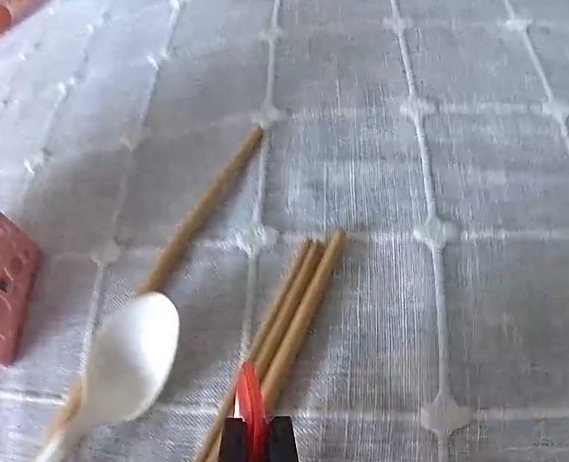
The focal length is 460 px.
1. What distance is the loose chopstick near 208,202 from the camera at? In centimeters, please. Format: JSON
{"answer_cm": 20.2}
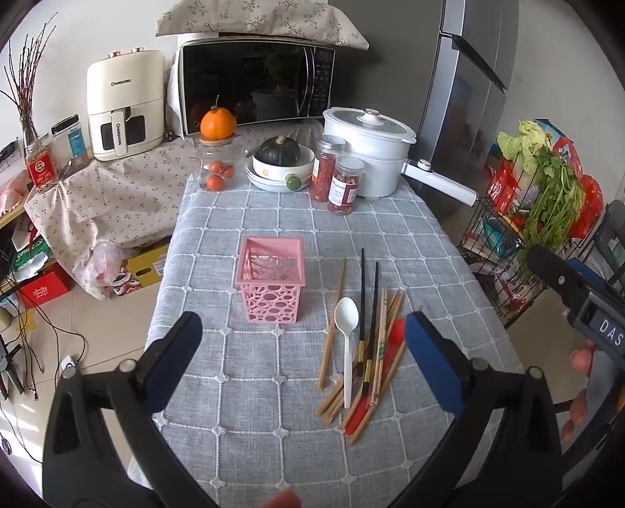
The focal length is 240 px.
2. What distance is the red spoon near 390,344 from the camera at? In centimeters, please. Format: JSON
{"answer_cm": 30.4}
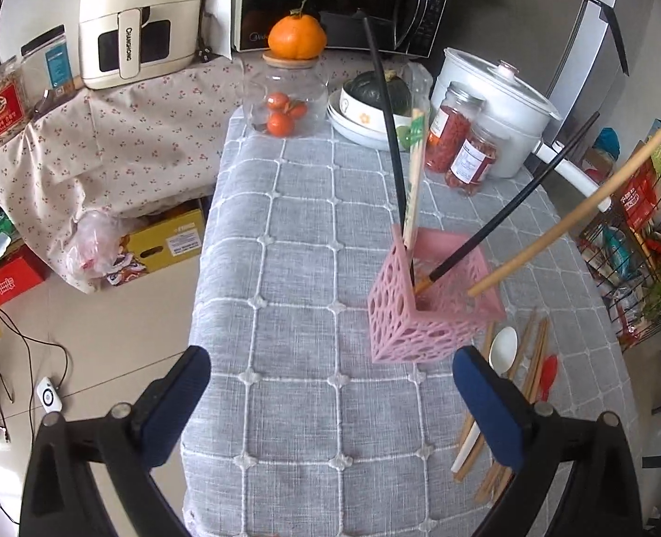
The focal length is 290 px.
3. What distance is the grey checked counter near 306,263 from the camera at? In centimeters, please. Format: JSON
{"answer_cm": 28.7}
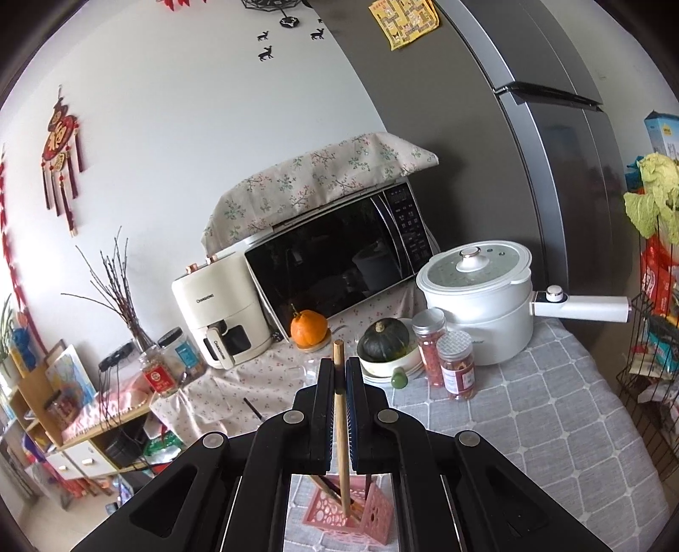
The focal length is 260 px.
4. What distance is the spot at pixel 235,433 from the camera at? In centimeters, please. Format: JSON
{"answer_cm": 67.1}
